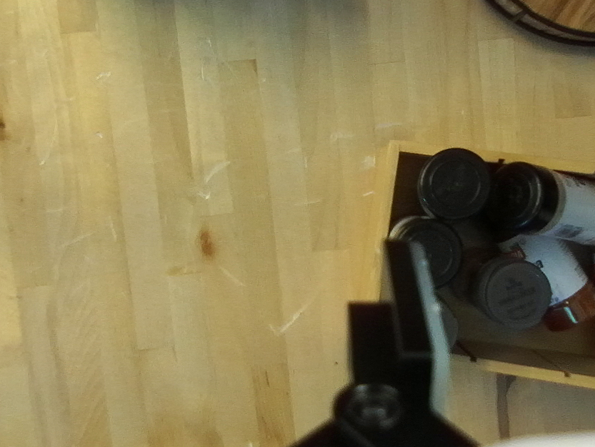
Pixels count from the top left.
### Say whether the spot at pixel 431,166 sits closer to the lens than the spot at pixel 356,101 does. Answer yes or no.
yes

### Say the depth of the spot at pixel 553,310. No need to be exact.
54 cm

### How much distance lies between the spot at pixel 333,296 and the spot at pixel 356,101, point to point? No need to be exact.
15 cm

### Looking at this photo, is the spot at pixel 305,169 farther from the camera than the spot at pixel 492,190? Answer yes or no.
yes

